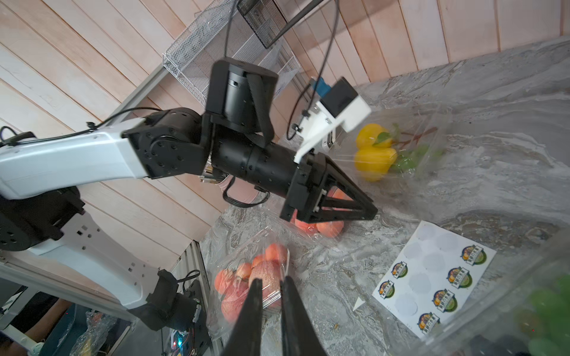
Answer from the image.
How long is the sticker sheet physically?
A. 279mm B. 118mm C. 430mm D. 182mm
-> B
Checking: how far is the sticker sheet from my camera right now?
A. 233mm B. 125mm C. 435mm D. 67mm
-> A
